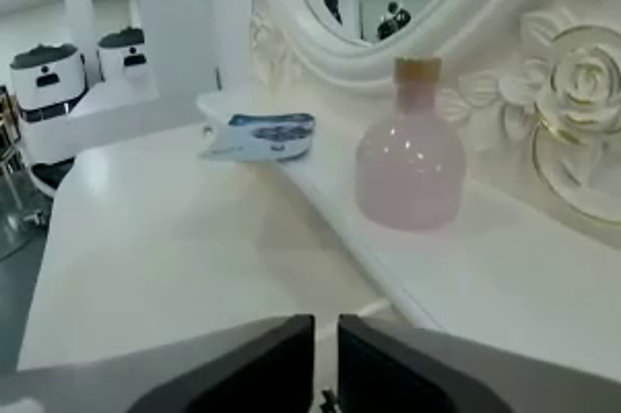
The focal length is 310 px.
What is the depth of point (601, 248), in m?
0.159
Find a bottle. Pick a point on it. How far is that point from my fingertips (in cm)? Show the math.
Where the fingertips would meet: at (308, 308), depth ≈ 10.7 cm
Bottle: at (407, 160), depth ≈ 19.1 cm
Forward = object depth - fingertip depth = 19.1 - 10.7 = 8.4 cm
Right of the fingertips ≈ 5.7 cm
Down from the fingertips ≈ -5.4 cm
Total distance = √(forward² + right² + down²) = √(8.4² + 5.7² + (-5.4)²) = 11.5 cm
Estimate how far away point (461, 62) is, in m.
0.223
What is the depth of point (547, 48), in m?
0.165
